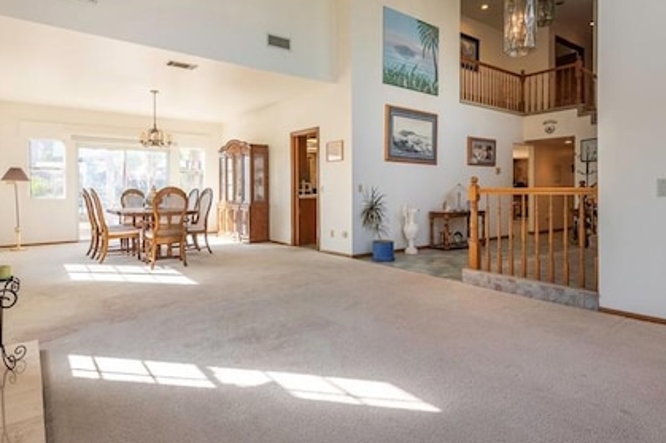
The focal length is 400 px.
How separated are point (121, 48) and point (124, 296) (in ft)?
9.17

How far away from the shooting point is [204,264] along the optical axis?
5640 millimetres

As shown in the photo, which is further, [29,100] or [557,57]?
[557,57]

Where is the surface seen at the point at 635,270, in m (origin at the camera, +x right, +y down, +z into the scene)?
(2.45, 0.38, 3.34)

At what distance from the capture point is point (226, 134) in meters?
9.63

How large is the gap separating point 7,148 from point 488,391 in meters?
8.52

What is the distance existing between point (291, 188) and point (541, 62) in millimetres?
6930

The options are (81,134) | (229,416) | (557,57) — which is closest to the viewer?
(229,416)

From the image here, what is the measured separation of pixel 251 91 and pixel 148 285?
3649mm

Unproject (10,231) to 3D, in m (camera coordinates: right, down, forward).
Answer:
(-5.76, 0.12, 7.26)

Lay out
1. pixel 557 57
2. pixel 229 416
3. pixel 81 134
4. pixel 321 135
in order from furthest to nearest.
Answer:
1. pixel 557 57
2. pixel 81 134
3. pixel 321 135
4. pixel 229 416

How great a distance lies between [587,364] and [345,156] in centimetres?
421

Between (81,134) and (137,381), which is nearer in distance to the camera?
(137,381)

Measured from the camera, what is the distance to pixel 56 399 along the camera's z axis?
2099mm

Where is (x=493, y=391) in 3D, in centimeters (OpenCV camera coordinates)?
(83, 86, 218)

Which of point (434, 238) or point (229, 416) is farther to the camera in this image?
point (434, 238)

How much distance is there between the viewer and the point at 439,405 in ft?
6.74

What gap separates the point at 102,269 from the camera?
5350 mm

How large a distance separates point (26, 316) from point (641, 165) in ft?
16.9

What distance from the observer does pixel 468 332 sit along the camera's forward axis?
9.92 feet

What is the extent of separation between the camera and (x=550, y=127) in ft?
26.6

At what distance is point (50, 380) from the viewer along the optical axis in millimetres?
2291

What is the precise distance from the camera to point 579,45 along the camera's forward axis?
411 inches
